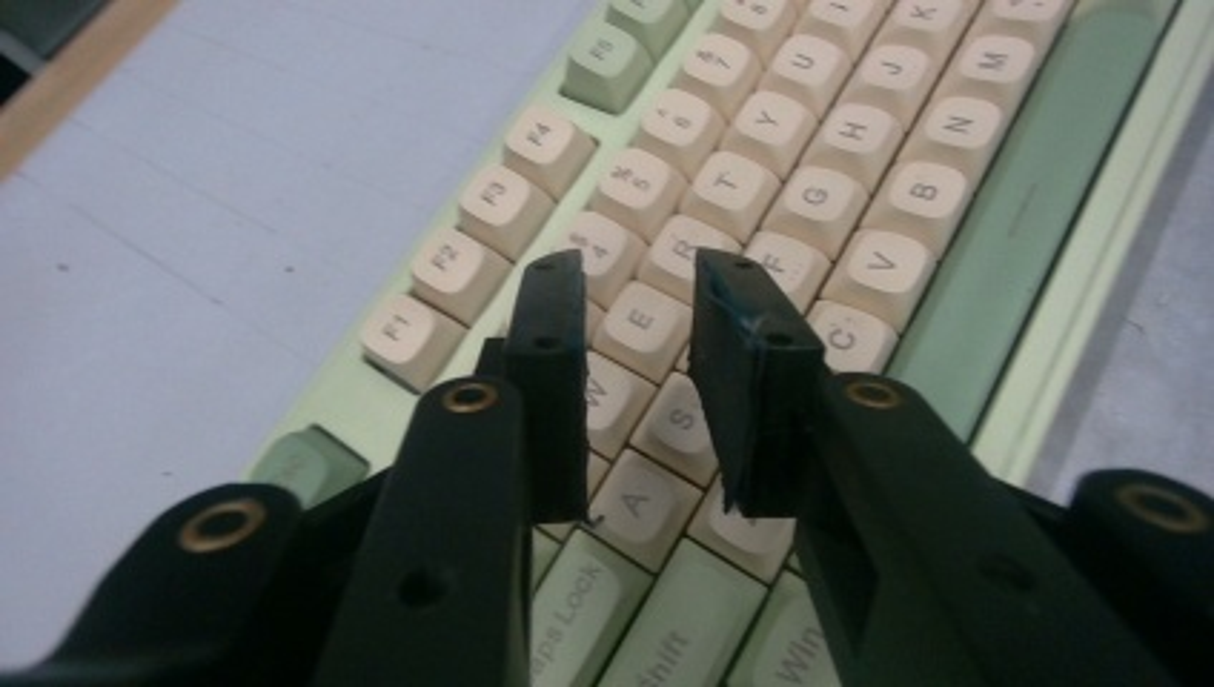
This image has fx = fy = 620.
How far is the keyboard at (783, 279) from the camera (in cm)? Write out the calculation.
Actual span ≈ 14.1 cm
Edges: (531, 97), (1032, 459)
Span in the image = √((1032 − 531)² + (459 − 97)²) = 618 px
Distance from the camera = focal length × actual span ÷ span in the image = 620 × 14.1 ÷ 618 = 14.1 cm
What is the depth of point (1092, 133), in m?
0.126
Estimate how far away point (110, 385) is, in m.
0.205
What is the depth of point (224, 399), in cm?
19.1
